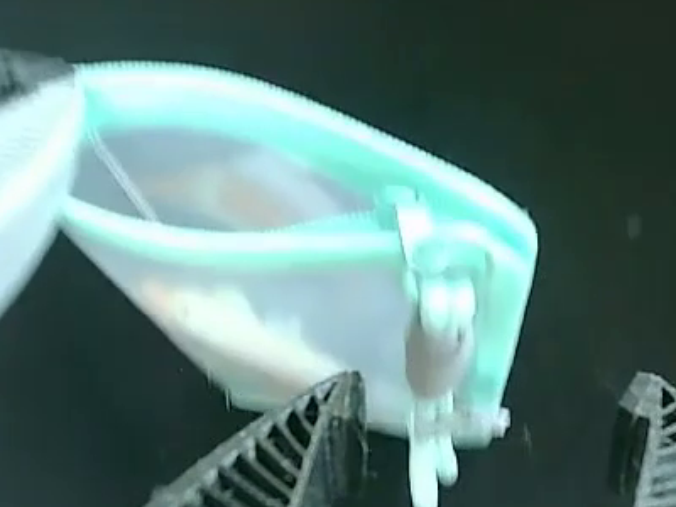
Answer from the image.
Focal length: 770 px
[INFO] camera depth of pixel (610, 389) (centimeters): 36.9
[INFO] pixel (578, 10)/pixel (588, 330) farther from lens: pixel (578, 10)
[INFO] spatial distance pixel (215, 51) to pixel (570, 98) (centimeters): 21.8
[INFO] lens-to-pixel (570, 98) distance (centimeters): 45.1
[INFO] pixel (604, 181) depth estimate (centimeters): 42.4
[INFO] real distance pixel (588, 330) to pixel (578, 10) (centimeters): 21.4
